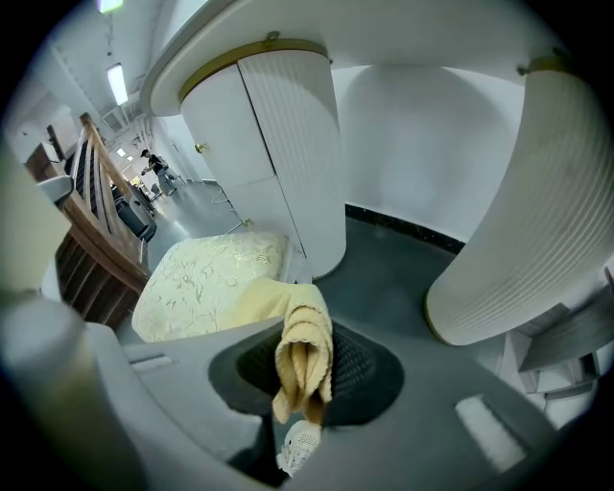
From this vantage point, how far off is the surface at <248, 121>? (Unit: centimeters)
=> 19.7 cm
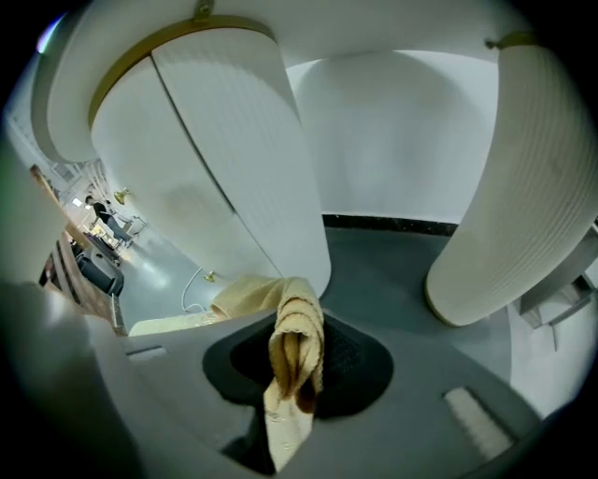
From this vantage point, how far off is the surface at <377, 150>? (Unit: centimeters)
=> 42.2 cm
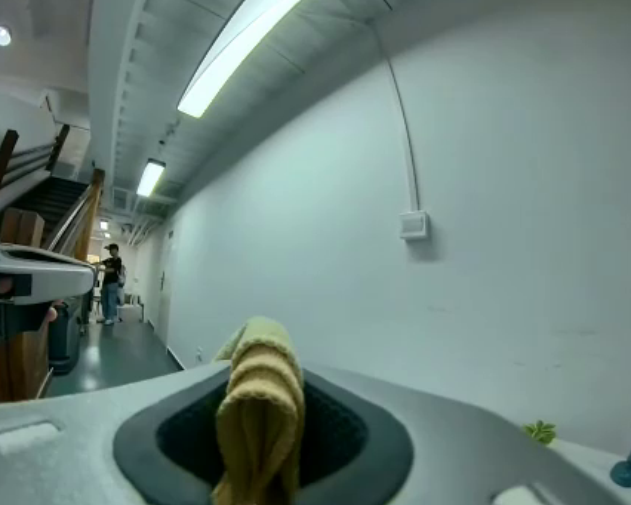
From this vantage point, how far off is the surface at <174, 253>? (Unit: centimeters)
=> 285.8 cm
